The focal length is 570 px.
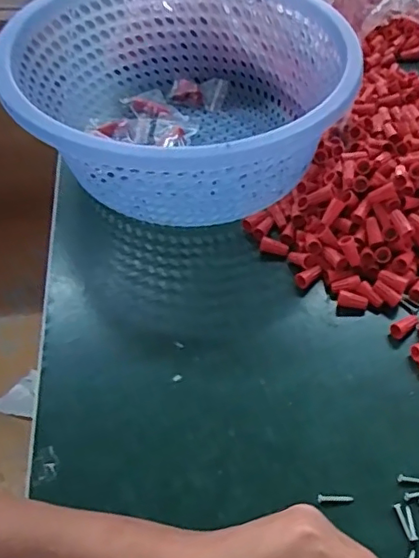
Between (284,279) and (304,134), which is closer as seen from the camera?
(304,134)

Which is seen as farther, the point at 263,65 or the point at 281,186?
the point at 263,65

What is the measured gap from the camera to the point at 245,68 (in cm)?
58.4

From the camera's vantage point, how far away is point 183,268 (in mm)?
453

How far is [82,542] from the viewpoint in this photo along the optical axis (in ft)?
0.847

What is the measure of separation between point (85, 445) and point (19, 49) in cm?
32.1

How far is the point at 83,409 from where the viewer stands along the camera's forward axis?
37.6 centimetres

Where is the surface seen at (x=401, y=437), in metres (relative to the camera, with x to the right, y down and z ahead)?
(0.123, 0.101, 0.342)

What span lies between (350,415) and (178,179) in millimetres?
202

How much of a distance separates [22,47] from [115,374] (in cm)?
28.3

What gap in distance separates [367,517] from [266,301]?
172 mm

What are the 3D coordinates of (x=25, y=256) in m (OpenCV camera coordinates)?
(-0.485, -0.057, 1.628)

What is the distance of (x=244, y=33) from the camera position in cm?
56.9

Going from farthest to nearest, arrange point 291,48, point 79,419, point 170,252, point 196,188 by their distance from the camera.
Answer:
point 291,48
point 170,252
point 196,188
point 79,419

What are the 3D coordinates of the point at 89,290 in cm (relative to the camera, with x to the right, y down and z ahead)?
(-8.6, 0.9, 43.8)

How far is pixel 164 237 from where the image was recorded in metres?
0.474

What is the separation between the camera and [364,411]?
1.176ft

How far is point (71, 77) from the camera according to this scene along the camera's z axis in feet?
1.831

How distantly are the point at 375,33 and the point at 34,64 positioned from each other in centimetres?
35.9

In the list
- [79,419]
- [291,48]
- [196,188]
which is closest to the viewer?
[79,419]

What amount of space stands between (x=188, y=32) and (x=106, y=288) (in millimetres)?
297

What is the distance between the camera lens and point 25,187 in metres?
2.006

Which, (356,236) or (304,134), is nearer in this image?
(304,134)
